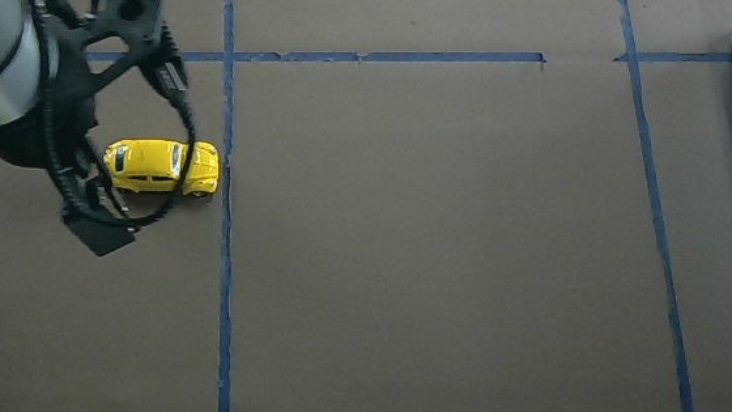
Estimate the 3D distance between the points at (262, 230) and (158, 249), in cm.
9.5
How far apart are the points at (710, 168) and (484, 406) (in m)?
0.32
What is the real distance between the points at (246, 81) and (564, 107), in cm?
30.9
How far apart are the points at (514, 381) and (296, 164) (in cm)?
27.3
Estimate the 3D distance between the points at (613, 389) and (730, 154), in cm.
25.7
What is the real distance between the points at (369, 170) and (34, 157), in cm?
40.0
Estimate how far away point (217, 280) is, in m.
0.82
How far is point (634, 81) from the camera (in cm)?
89.3
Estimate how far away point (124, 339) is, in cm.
79.9
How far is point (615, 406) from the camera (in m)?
0.79
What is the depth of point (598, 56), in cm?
90.2
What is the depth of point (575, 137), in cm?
87.4
